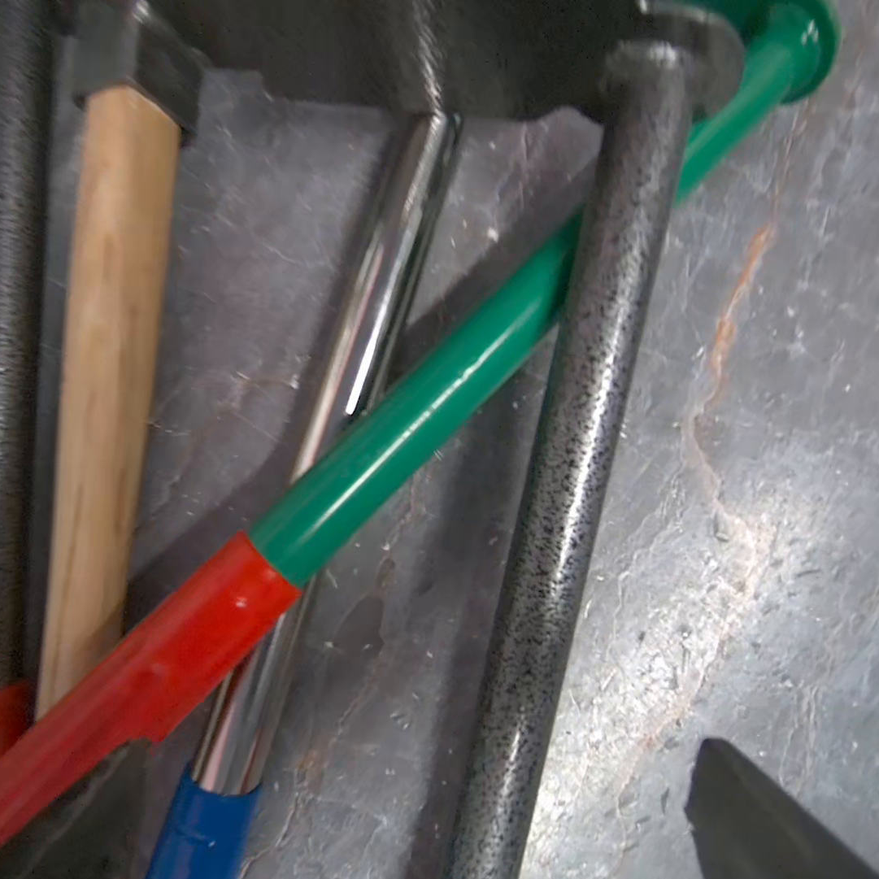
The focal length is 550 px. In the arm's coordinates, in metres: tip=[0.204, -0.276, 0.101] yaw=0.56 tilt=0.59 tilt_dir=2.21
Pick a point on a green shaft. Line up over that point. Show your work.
Green shaft: pixel (388, 445)
Spot straight below the gripper: (431, 666)
Gap right in the picture ≈ -0.010 m
Gap up in the picture ≈ 0.065 m
Picture right, in the arm's axes = (cos(yaw), sin(yaw)) = (cos(0.56), sin(0.56)) = (0.847, 0.531)
Picture up, in the arm's axes = (-sin(yaw), cos(yaw)) = (-0.531, 0.847)
Move = gap right × picture right + gap up × picture up = -0.010 × (0.847, 0.531) + 0.065 × (-0.531, 0.847) = (-0.043, 0.050) m
New position = tip + move = (0.204, -0.276) + (-0.043, 0.050) = (0.161, -0.226) m
Distance to move = √((-0.043)² + 0.050²) = 0.066 m
Lined up to begin with (within 0.02 m)? 0.066 ≥ 0.02, so no
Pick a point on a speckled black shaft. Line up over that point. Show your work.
Speckled black shaft: pixel (637, 164)
Spot straight below the gripper: (431, 666)
Gap right in the picture ≈ 0.055 m
Gap up in the picture ≈ 0.129 m
Picture right, in the arm's axes = (cos(yaw), sin(yaw)) = (cos(0.56), sin(0.56)) = (0.847, 0.531)
Picture up, in the arm's axes = (-sin(yaw), cos(yaw)) = (-0.531, 0.847)
Move = gap right × picture right + gap up × picture up = 0.055 × (0.847, 0.531) + 0.129 × (-0.531, 0.847) = (-0.022, 0.138) m
New position = tip + move = (0.204, -0.276) + (-0.022, 0.138) = (0.182, -0.138) m
Distance to move = √((-0.022)² + 0.138²) = 0.140 m
Lined up to begin with (within 0.02 m)? 0.140 ≥ 0.02, so no
